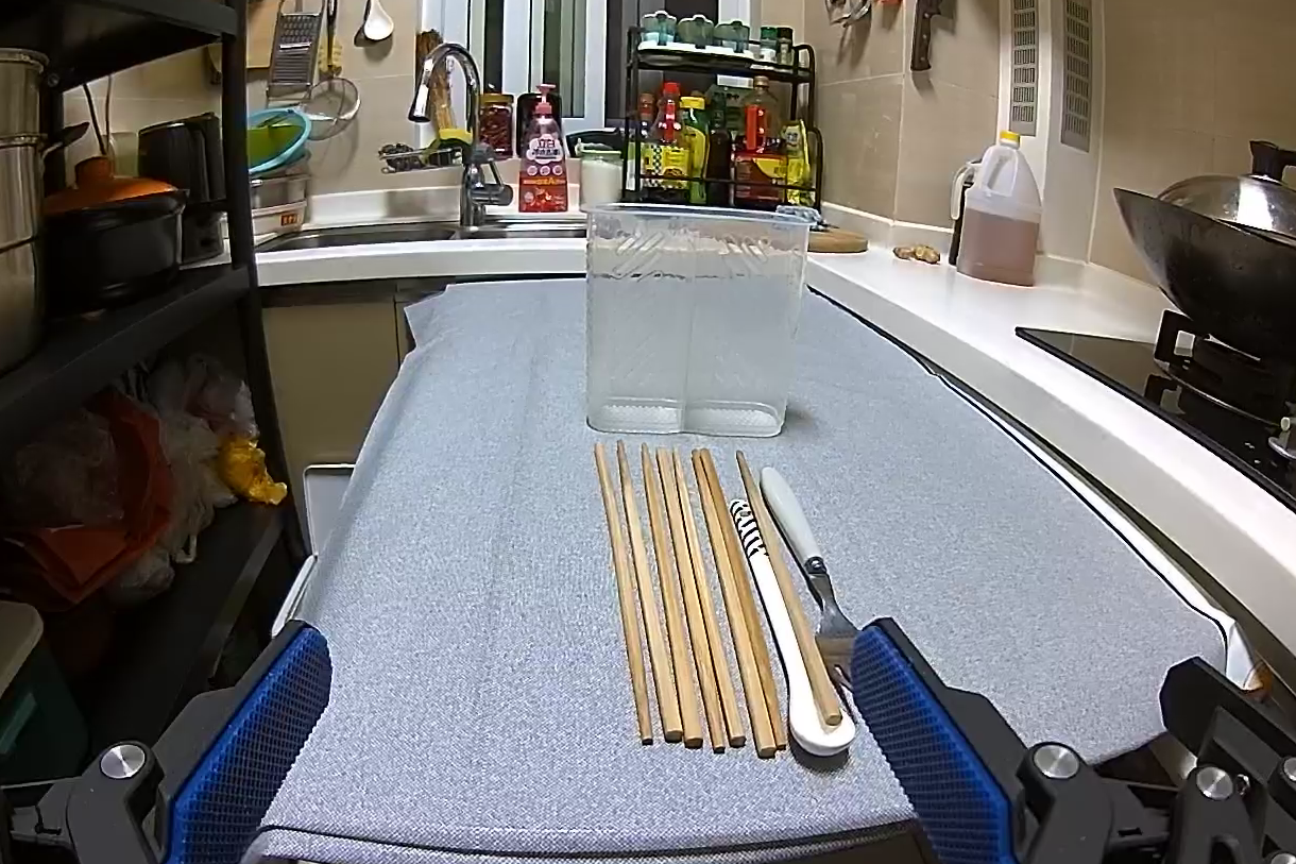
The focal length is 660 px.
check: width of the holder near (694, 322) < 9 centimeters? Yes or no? no
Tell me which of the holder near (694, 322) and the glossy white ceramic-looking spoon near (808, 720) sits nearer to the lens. the glossy white ceramic-looking spoon
